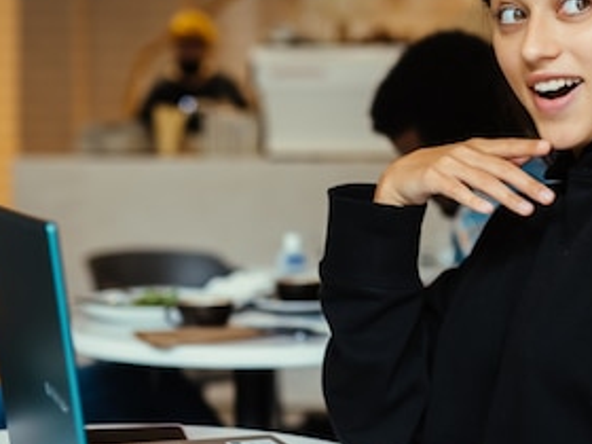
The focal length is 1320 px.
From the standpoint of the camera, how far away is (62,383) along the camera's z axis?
92 cm

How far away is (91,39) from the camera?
9961mm

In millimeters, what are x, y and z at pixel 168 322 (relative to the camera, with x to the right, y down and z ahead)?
(-239, 188, 2514)

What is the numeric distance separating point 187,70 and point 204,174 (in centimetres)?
142

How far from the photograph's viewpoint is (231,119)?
560 cm

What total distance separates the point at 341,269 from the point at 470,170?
0.20 metres

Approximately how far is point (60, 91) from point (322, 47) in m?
5.09

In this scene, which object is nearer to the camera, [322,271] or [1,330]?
[1,330]

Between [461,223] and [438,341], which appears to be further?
[461,223]

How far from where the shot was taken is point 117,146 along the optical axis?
5748 millimetres

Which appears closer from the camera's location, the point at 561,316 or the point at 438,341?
the point at 561,316

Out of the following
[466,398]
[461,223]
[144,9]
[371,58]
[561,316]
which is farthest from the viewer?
[144,9]

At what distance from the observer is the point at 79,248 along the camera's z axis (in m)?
5.56

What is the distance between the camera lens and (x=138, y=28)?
992 centimetres

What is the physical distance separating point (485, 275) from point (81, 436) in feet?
1.87

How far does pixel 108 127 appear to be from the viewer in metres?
5.84

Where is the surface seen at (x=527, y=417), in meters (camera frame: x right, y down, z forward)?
(0.21, 0.18, 1.18)

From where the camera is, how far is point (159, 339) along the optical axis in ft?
7.36

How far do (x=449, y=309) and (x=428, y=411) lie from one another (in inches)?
4.3

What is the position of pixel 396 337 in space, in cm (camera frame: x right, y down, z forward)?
(10, 12, 137)

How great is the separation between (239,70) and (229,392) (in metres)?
4.66

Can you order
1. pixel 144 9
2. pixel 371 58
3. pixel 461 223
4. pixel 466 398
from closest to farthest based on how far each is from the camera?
pixel 466 398 < pixel 461 223 < pixel 371 58 < pixel 144 9

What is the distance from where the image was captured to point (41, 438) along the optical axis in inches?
42.6
